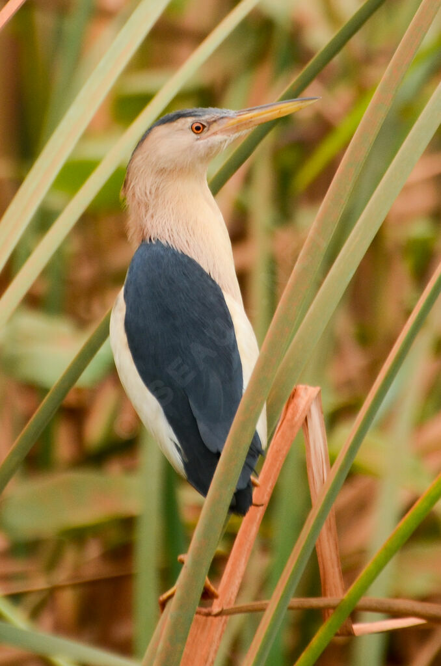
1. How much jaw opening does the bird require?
7.4 centimeters
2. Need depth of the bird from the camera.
69.1 centimeters
